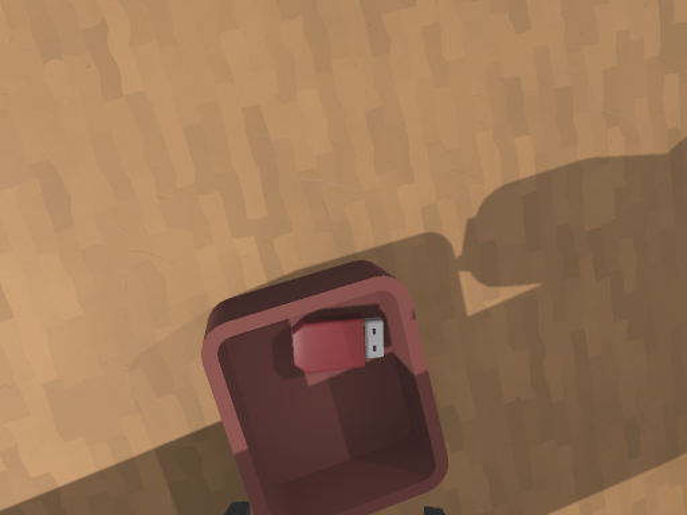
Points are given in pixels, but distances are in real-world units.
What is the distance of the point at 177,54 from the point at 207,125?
33mm

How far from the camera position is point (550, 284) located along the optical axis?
28.0 centimetres

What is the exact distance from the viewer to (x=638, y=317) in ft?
0.97

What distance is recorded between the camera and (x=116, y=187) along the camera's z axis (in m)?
0.22

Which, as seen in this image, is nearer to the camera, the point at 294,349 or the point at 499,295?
the point at 294,349

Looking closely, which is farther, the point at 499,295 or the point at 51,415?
the point at 499,295

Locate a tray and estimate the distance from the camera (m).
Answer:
[332, 416], 0.262 m

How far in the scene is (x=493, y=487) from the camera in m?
0.30

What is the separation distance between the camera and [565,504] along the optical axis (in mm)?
309

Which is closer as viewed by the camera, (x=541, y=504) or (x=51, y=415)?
(x=51, y=415)

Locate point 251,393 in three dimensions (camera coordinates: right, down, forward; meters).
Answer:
(-0.047, 0.070, 0.251)

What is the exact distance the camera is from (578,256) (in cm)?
28.0

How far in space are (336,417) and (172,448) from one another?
8.6 centimetres

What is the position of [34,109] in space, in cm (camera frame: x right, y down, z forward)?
(-13.4, -6.4, 21.2)

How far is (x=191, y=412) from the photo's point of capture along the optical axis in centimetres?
24.9

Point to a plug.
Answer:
[336,341]

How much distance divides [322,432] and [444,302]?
0.317 ft

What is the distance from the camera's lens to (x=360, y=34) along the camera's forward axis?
0.23 m

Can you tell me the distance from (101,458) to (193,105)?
17.9cm
